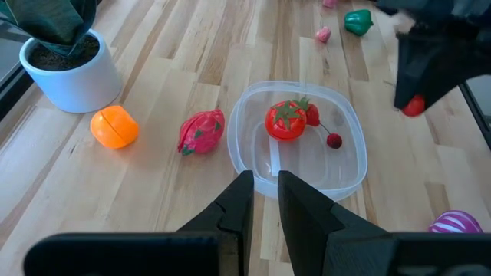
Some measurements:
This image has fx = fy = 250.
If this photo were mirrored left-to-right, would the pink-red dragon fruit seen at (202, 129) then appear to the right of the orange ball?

no

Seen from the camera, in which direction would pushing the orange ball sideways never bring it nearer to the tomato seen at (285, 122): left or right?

left

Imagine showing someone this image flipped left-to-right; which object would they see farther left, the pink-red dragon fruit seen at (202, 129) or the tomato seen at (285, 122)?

the tomato

